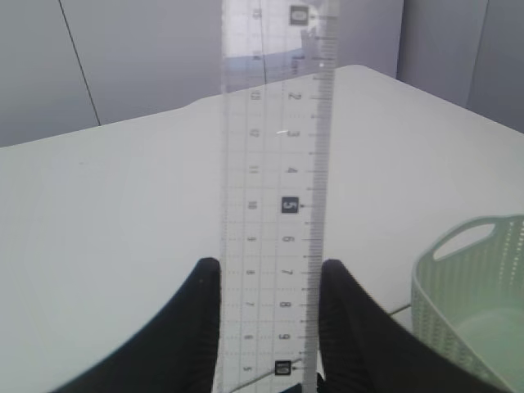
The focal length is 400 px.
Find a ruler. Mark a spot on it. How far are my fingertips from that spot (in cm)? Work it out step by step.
Where the fingertips would meet: pixel (270, 288), depth ≈ 12.0 cm
Ruler: pixel (277, 41), depth ≈ 10.6 cm
Forward = object depth - fingertip depth = 10.6 - 12.0 = -1.4 cm
Right of the fingertips ≈ 0.1 cm
Down from the fingertips ≈ -6.9 cm
Straight-line distance = √(forward² + right² + down²) = √((-1.4)² + 0.1² + (-6.9)²) = 7.0 cm
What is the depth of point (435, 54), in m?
1.019
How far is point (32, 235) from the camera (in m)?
0.499
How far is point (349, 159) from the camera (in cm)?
60.5
